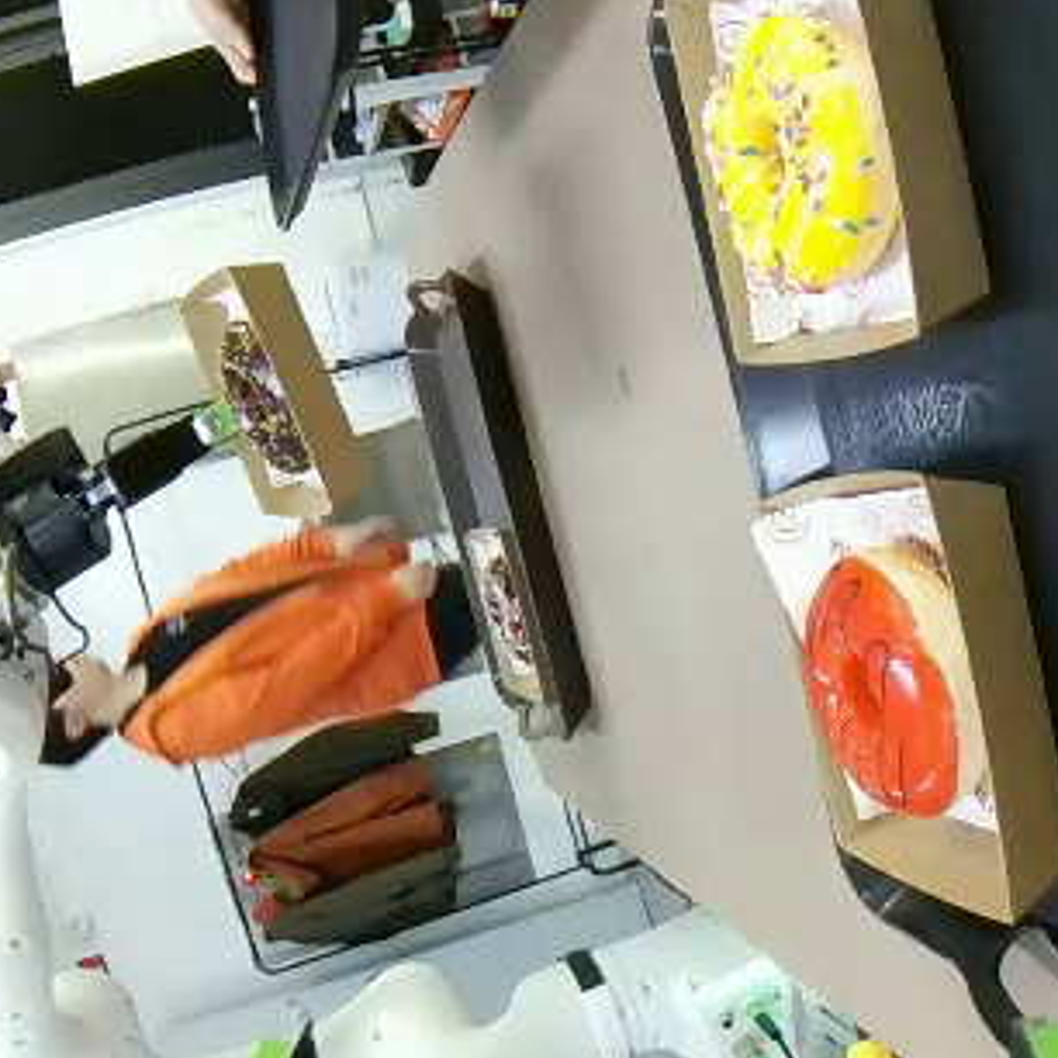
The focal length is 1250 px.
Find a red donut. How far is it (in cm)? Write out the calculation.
Location: (886, 648)
Edges: (864, 553), (914, 814)
Size in the image = √((914 - 864)² + (814 - 553)²) = 266 px
Real size ≈ 9.1 cm
Distance = focal length × real size / size in the image = 1250 × 9.1 / 266 = 42.8 cm
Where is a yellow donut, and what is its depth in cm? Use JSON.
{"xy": [793, 119], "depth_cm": 36.0}
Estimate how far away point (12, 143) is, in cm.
382.1
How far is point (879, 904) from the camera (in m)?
0.507
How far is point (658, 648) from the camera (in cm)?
78.9
